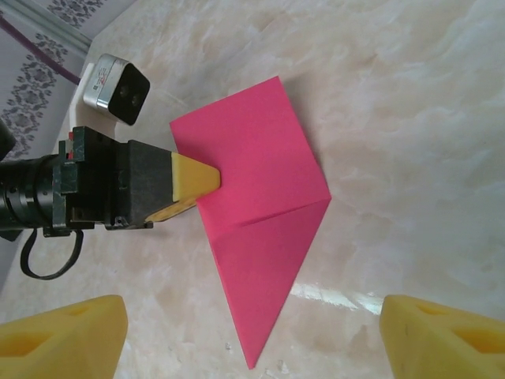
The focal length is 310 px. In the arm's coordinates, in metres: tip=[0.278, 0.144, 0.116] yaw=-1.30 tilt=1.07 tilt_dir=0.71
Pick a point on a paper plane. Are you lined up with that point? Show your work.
Paper plane: pixel (260, 197)
Spot straight below the gripper: (372, 326)
Gap right in the image ≈ -0.057 m
Gap up in the image ≈ 0.086 m
Image right, in the arm's axes = (cos(yaw), sin(yaw)) = (cos(-1.30), sin(-1.30)) = (0.267, -0.964)
Image up, in the arm's axes = (-sin(yaw), cos(yaw)) = (0.964, 0.267)
Move = gap right × image right + gap up × image up = -0.057 × (0.267, -0.964) + 0.086 × (0.964, 0.267) = (0.068, 0.078) m
Target = tip + move = (0.278, 0.144) + (0.068, 0.078) = (0.346, 0.222) m
Length of the move = √(0.068² + 0.078²) = 0.103 m
Lined up (within 0.02 m)? 0.103 ≥ 0.02, so no
